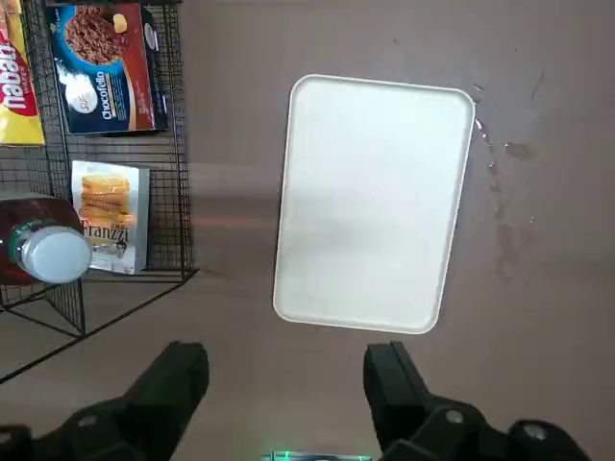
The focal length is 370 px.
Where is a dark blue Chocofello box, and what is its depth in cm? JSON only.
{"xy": [104, 68], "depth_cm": 47.7}
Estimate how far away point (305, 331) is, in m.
0.613
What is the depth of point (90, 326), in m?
0.621
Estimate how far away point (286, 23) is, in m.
0.520
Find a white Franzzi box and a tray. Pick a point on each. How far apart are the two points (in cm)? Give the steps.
White Franzzi box: at (108, 217), depth ≈ 53.2 cm
Tray: at (369, 203), depth ≈ 56.7 cm
Difference across the image ≈ 38.2 cm
Depth difference = 56.7 - 53.2 = 3.5 cm
Straight-line distance = √(difference across the image² + depth difference²) = √(38.2² + 3.5²) = 38.4 cm
